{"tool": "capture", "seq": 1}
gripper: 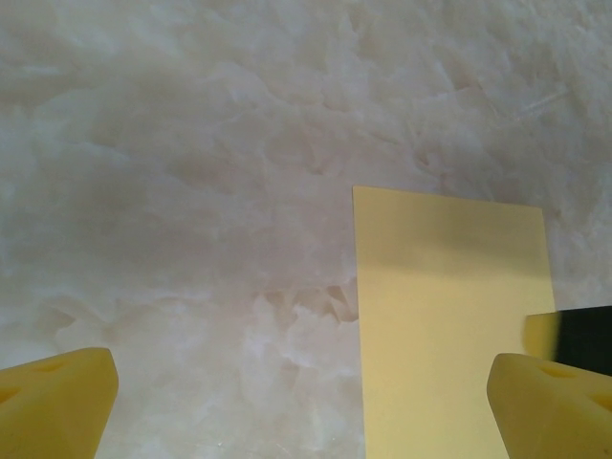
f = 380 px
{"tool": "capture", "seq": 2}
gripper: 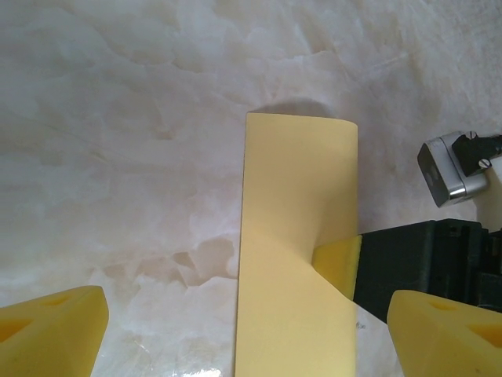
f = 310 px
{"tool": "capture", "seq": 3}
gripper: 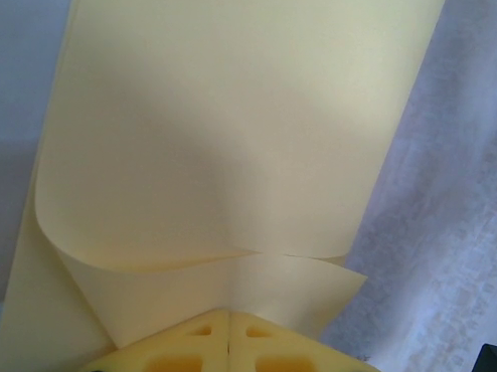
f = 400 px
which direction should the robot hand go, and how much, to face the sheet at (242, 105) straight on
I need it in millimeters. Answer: 2 mm to the right; 53 mm up.
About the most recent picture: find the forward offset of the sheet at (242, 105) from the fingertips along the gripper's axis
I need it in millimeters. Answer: Approximately 7 mm.
